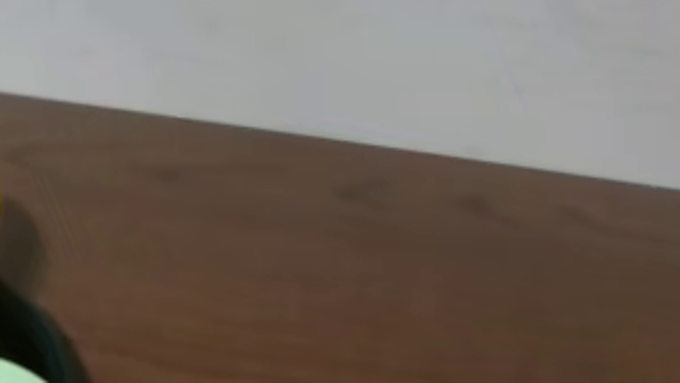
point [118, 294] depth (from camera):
40 centimeters
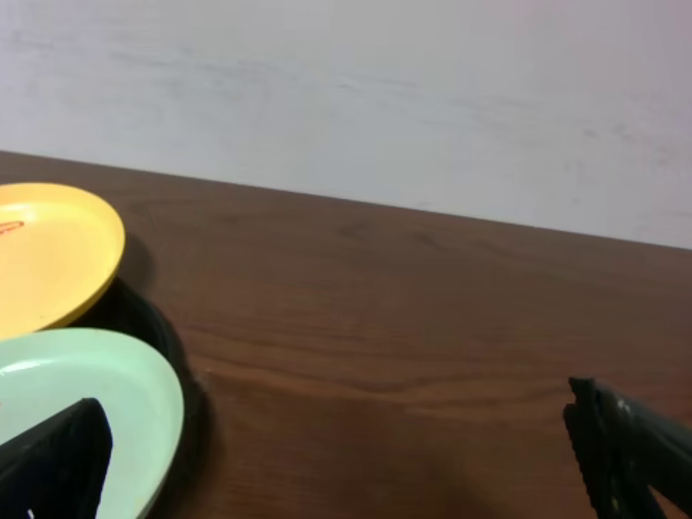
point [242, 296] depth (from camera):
40 centimeters
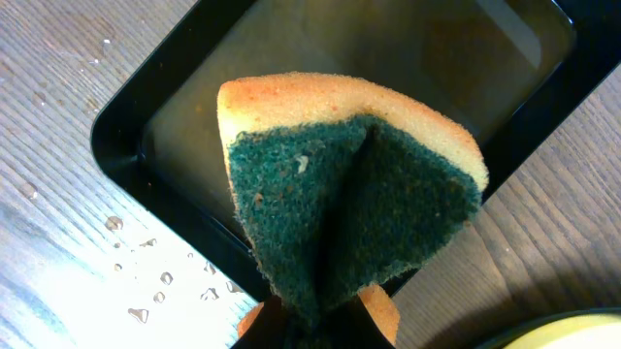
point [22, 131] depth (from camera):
20 centimeters
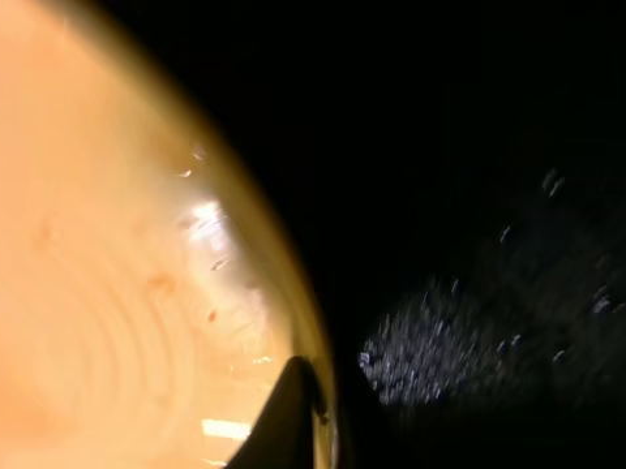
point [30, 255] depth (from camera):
11 centimeters
